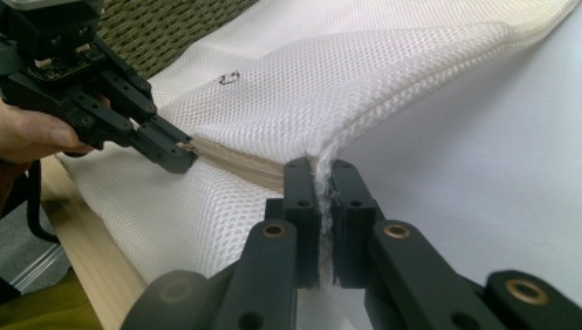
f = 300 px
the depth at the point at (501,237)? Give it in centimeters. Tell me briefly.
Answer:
It's 16.4 cm away.
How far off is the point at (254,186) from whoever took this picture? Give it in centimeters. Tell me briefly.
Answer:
The camera is 17.0 cm from the point at (254,186).
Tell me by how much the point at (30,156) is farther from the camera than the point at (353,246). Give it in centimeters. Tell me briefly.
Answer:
The gap is 17.1 cm.
